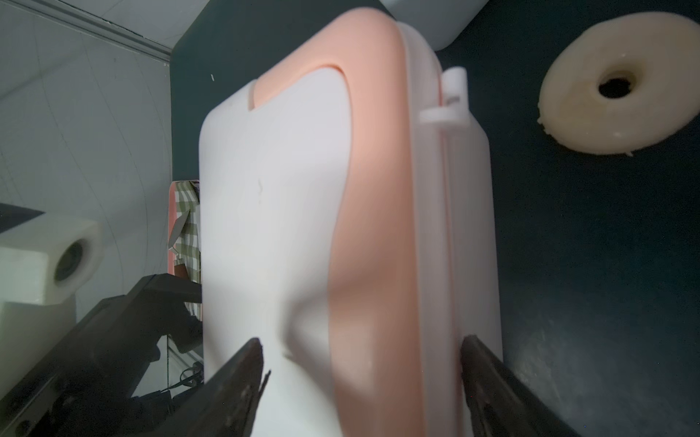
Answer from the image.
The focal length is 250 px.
Estimate the distance from the camera to pixel [453, 30]. Use a full sentence. Looking through the camera, pixel [453, 30] is about 209 mm away.
Is pixel [607, 165] nearer the camera than pixel [481, 36] is? Reply YES or NO. YES
Kindly provide the distance between pixel [453, 30] and pixel [206, 190]. Use a full sentence. From pixel [453, 30] to pixel [206, 190] it is 229 mm.
What's the camera's distance to pixel [206, 190]? Use a full sentence. Pixel [206, 190] is at a depth of 162 mm.
